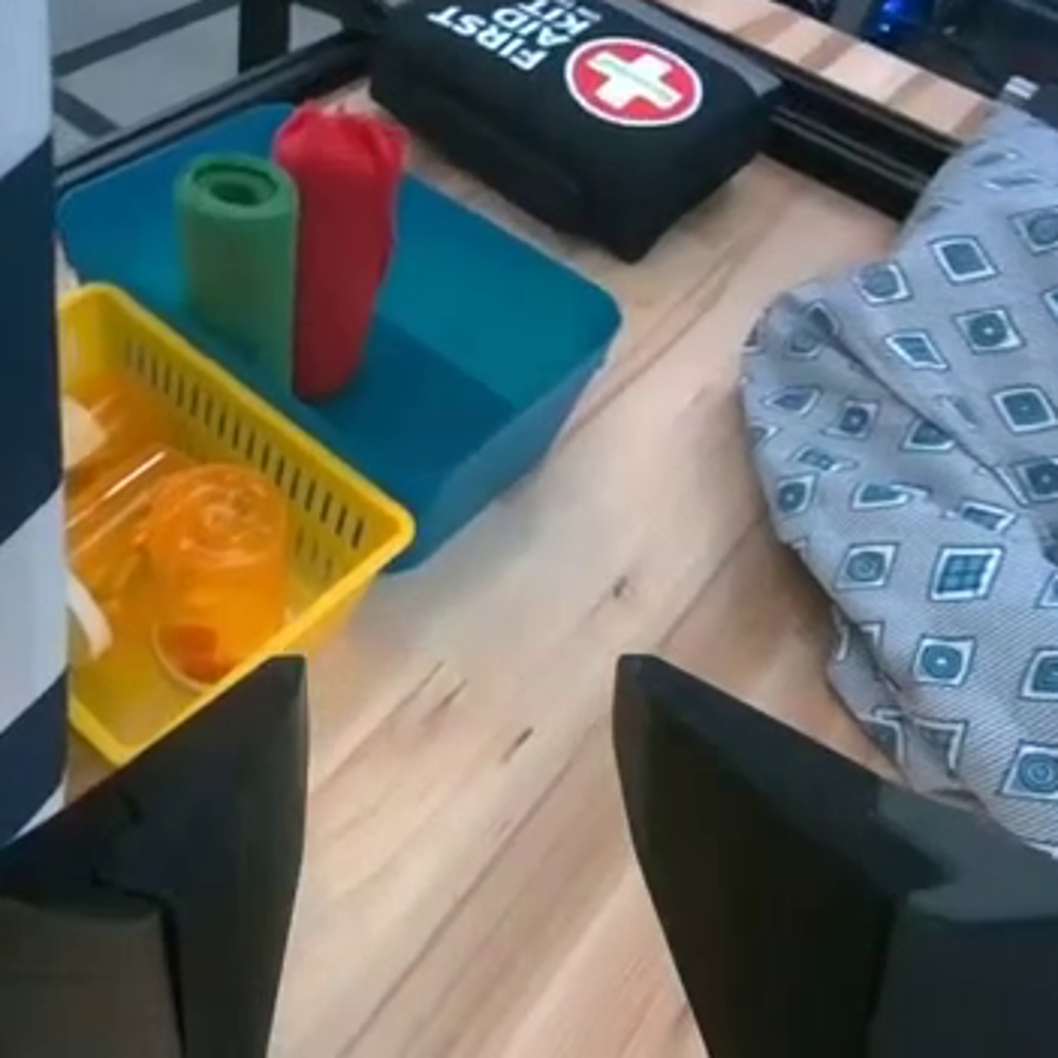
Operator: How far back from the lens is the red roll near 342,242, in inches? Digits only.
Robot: 13.5
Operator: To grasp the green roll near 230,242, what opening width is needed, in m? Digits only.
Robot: 0.037
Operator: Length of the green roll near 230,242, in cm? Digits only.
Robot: 6.4
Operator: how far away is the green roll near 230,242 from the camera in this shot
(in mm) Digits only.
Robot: 309
